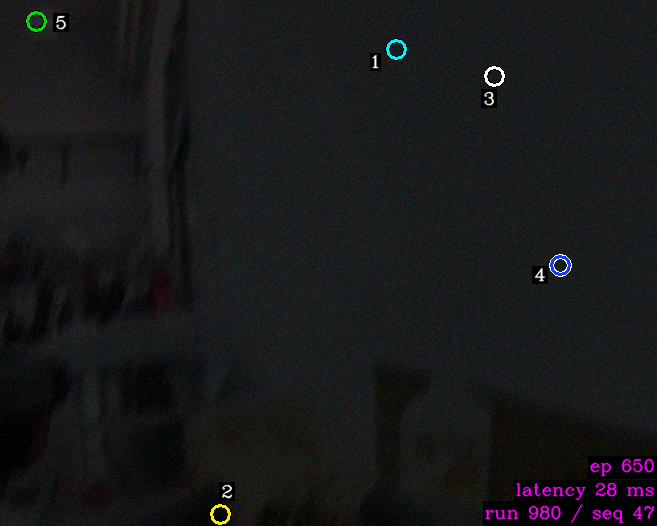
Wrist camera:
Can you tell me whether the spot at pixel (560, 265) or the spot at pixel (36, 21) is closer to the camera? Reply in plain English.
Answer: In this photo, of the spot at pixel (560, 265) and the spot at pixel (36, 21), the one closer to the camera is the spot at pixel (560, 265).
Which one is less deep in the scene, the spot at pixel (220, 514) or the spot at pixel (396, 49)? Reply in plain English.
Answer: Of the spot at pixel (220, 514) and the spot at pixel (396, 49), the shallower in depth is the spot at pixel (220, 514).
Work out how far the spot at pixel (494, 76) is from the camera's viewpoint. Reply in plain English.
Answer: The picture puts the spot at pixel (494, 76) at a depth of 0.492 metres.
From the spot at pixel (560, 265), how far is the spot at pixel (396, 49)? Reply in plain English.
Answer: The straight-line distance between the spot at pixel (560, 265) and the spot at pixel (396, 49) is 0.488 metres.
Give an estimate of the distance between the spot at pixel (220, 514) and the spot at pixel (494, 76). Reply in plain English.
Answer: The Euclidean distance from the spot at pixel (220, 514) to the spot at pixel (494, 76) measures 0.583 metres.
